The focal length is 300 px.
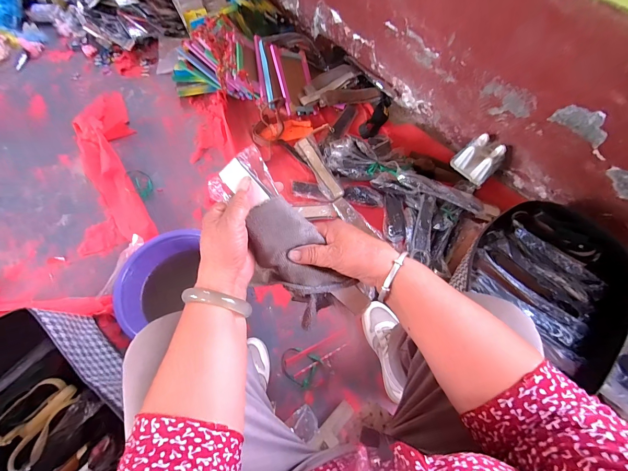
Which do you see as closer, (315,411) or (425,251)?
(315,411)

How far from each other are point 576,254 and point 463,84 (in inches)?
23.41

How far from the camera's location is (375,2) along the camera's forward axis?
3.240ft

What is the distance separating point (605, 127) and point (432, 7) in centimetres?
56.6

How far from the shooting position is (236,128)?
1.076 metres

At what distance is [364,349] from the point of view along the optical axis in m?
0.785

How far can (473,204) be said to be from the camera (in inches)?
34.81

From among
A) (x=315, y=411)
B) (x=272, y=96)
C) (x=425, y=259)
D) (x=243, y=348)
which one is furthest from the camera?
(x=272, y=96)

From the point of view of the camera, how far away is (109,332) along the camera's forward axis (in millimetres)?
772

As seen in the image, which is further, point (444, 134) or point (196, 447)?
point (444, 134)

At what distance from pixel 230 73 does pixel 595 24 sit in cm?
95.8

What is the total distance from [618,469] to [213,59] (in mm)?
1250

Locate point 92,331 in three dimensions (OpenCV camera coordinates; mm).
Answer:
(-537, 233, 720)

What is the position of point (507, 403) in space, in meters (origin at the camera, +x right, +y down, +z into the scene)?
(0.176, 0.152, 0.270)

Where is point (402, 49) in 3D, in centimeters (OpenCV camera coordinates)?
(30.3, -64.1, 102.4)

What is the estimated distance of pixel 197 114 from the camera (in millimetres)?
1104

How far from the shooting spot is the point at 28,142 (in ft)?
3.414

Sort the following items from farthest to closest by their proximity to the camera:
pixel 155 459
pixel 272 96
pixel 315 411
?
pixel 272 96 → pixel 315 411 → pixel 155 459

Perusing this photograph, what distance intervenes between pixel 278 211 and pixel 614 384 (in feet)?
2.882

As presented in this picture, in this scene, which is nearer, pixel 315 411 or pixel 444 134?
pixel 315 411

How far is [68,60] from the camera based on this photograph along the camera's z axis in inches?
46.97

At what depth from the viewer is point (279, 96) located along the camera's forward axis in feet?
3.306

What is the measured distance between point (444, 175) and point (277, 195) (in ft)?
2.833
